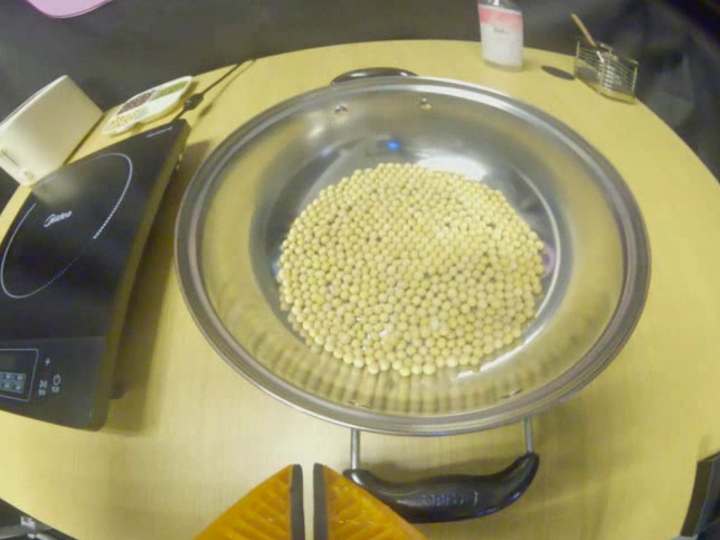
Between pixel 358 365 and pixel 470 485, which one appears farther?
pixel 358 365

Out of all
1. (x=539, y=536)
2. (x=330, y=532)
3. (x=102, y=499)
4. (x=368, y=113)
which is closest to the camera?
(x=330, y=532)

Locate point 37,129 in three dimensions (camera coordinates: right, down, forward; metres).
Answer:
(-0.489, -0.298, 0.356)

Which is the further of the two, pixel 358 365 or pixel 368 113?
pixel 368 113

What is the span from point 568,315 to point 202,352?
241 mm

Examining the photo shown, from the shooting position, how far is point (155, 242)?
0.950 feet

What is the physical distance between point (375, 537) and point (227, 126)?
464 mm

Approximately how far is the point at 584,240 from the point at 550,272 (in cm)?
3.6

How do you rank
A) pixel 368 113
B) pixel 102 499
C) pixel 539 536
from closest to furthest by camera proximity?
pixel 539 536 → pixel 102 499 → pixel 368 113

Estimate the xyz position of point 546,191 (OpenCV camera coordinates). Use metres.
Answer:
(0.141, -0.072, 0.241)

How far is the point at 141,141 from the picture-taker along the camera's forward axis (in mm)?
311

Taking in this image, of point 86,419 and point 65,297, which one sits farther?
point 65,297

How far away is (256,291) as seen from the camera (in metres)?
0.222

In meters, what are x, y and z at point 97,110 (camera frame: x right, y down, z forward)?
(-0.481, -0.392, 0.499)

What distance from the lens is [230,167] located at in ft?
0.762

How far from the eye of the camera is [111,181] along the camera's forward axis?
27.8cm

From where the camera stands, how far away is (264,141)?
9.74 inches

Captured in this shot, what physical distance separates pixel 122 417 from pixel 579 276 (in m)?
0.337

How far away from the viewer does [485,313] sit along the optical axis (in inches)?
8.46

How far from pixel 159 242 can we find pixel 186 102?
255 mm

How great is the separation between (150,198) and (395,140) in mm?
209

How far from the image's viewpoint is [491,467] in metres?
0.165

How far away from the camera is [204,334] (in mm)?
153
